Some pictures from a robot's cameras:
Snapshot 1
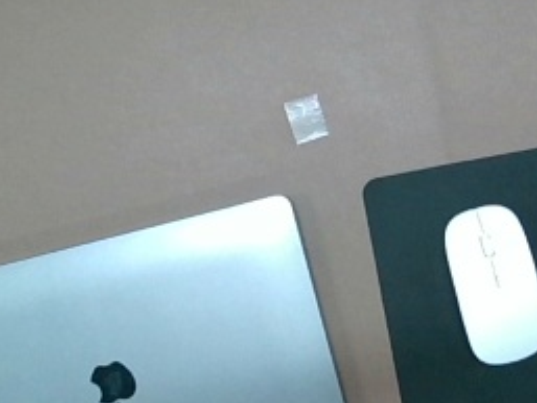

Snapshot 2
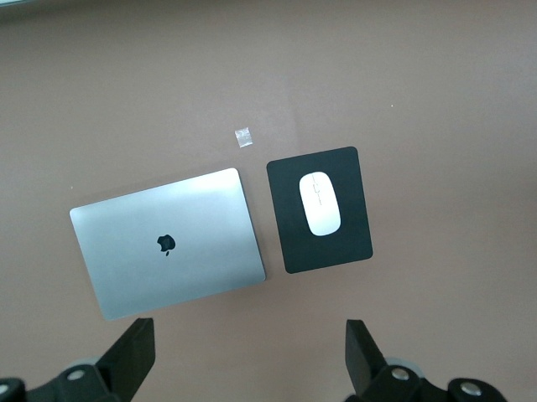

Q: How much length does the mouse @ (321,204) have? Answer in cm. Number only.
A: 11.5
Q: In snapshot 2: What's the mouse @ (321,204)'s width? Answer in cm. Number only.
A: 5.8
